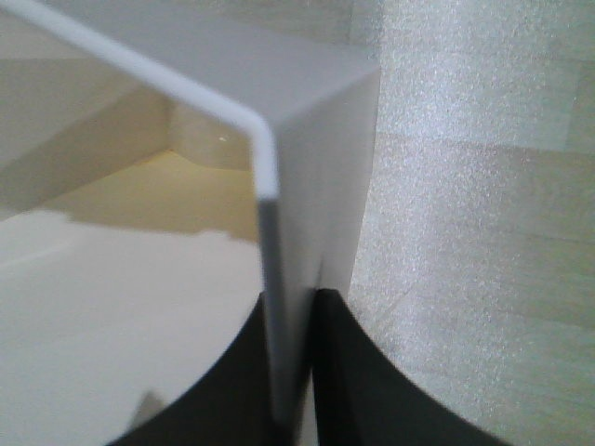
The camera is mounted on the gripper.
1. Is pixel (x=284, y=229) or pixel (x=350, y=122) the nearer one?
pixel (x=284, y=229)
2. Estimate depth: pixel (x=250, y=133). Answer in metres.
approx. 0.065 m
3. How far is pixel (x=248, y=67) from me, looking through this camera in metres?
approx. 0.089 m
